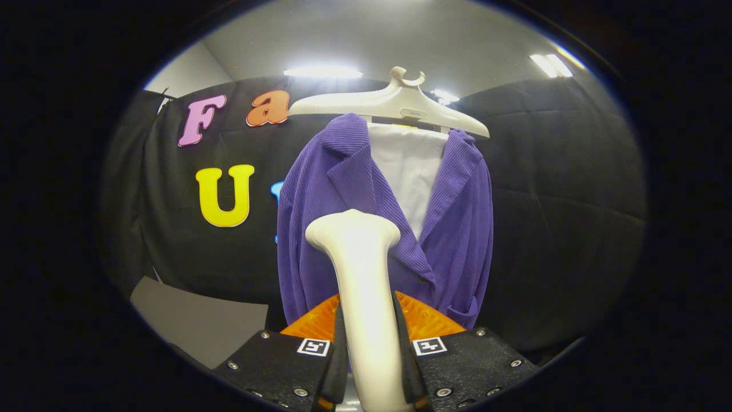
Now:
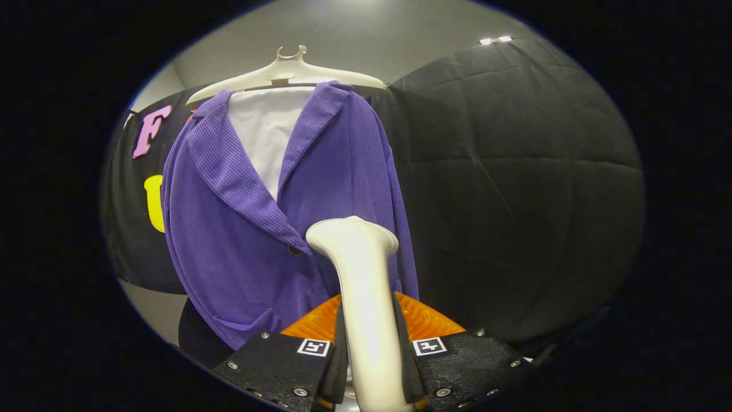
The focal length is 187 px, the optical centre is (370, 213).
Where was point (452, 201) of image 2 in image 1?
[508, 227]
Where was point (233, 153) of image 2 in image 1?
[388, 201]
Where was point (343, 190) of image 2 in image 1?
[466, 238]
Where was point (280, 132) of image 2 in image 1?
[423, 182]
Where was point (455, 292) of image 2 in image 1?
[492, 305]
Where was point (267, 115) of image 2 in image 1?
[408, 160]
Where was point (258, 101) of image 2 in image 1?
[398, 141]
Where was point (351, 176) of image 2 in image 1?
[471, 227]
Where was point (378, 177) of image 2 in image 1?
[485, 226]
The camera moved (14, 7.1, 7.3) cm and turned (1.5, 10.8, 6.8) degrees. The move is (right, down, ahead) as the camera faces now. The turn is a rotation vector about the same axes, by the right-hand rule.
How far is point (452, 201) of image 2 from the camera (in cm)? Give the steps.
In image 1: (508, 227)
Lens distortion: too large to triangulate
Depth by eye ≈ 61.5 cm
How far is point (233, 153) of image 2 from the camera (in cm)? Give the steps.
In image 1: (388, 201)
Lens distortion: too large to triangulate
Depth by eye ≈ 17.0 cm
